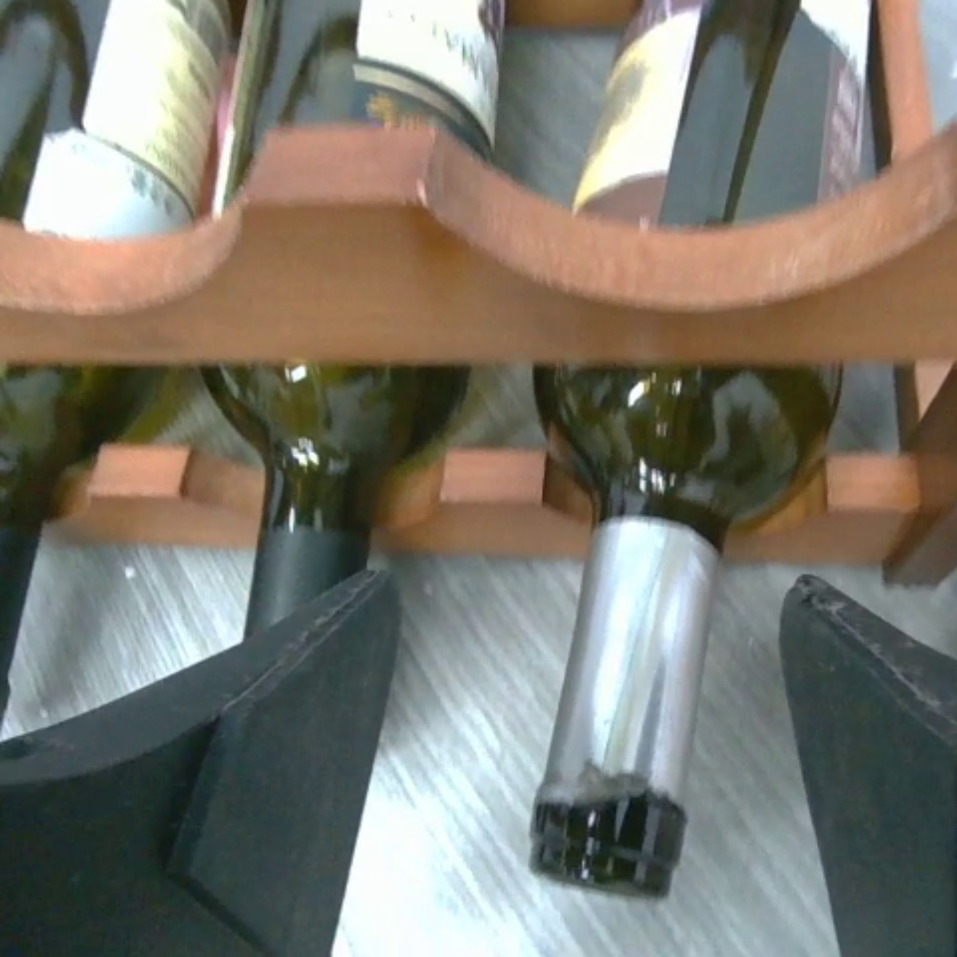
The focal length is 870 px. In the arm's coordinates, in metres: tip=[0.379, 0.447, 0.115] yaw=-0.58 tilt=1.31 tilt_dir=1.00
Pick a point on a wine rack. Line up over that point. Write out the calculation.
Wine rack: pixel (942, 268)
Going straight down, the gripper lands at: (590, 626)
Error right in the picture ~ 0.053 m
Error up in the picture ~ 0.031 m
Picture right, in the arm's axes = (cos(yaw), sin(yaw)) = (cos(-0.58), sin(-0.58)) = (0.836, -0.548)
Picture up, in the arm's axes = (-sin(yaw), cos(yaw)) = (0.548, 0.836)
Move = error right * picture right + error up * picture up = 0.053 * (0.836, -0.548) + 0.031 * (0.548, 0.836) = (0.061, -0.003) m
Target = tip + move = (0.379, 0.447) + (0.061, -0.003) = (0.440, 0.444) m
Distance to move = sqrt(0.061**2 + (-0.003)**2) = 0.061 m
Already lined up (within 0.02 m)? 0.061 >= 0.02, so no
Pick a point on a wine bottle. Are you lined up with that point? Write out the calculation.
Wine bottle: pixel (347, 60)
Going straight down, the gripper lands at: (590, 626)
Error right in the picture ~ -0.061 m
Error up in the picture ~ 0.146 m
Picture right, in the arm's axes = (cos(yaw), sin(yaw)) = (cos(-0.58), sin(-0.58)) = (0.836, -0.548)
Picture up, in the arm's axes = (-sin(yaw), cos(yaw)) = (0.548, 0.836)
Move = error right * picture right + error up * picture up = -0.061 * (0.836, -0.548) + 0.146 * (0.548, 0.836) = (0.029, 0.155) m
Target = tip + move = (0.379, 0.447) + (0.029, 0.155) = (0.408, 0.602) m
Distance to move = sqrt(0.029**2 + 0.155**2) = 0.158 m
Lined up (within 0.02 m)? 0.158 >= 0.02, so no
